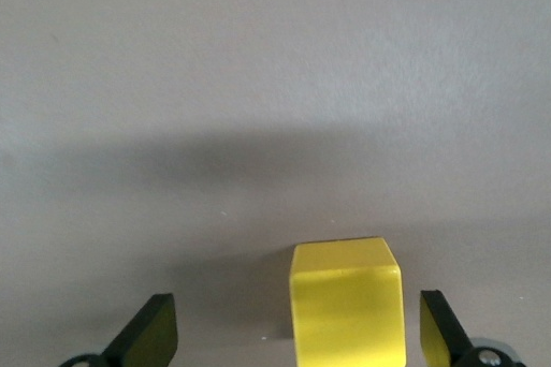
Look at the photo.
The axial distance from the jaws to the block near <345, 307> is 1.8 cm.
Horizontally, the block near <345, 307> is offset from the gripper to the right.
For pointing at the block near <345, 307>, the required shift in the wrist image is down.
